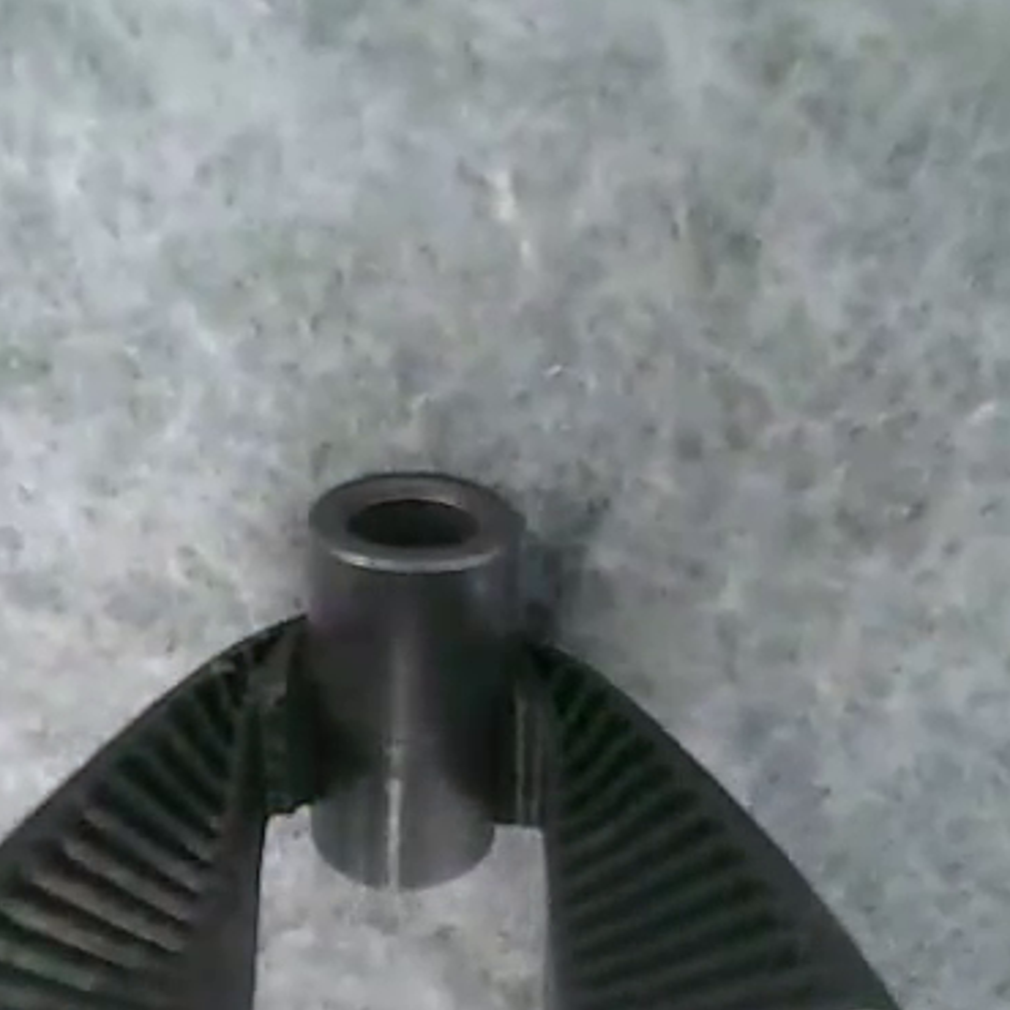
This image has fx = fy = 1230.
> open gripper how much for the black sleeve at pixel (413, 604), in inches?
about 0.7 inches
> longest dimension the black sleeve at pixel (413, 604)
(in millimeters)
about 39 millimeters
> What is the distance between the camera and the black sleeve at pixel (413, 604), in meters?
about 0.105 meters
